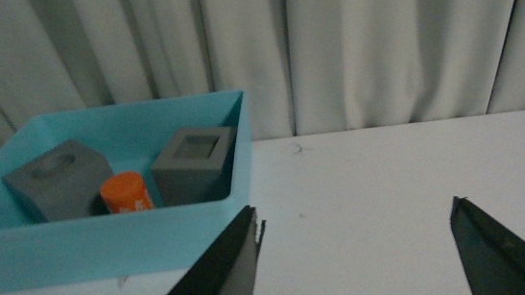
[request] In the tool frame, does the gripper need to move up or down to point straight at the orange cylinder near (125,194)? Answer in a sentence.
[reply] For pointing at the orange cylinder near (125,194), the required vertical shift in the end effector's frame is down.
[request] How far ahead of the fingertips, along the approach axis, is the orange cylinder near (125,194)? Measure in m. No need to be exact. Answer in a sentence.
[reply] To be level with the orange cylinder near (125,194), the gripper must still advance 0.26 metres.
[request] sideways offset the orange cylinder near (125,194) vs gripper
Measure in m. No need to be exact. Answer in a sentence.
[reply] Taken left-right from the claw, the orange cylinder near (125,194) is located 0.22 metres left.
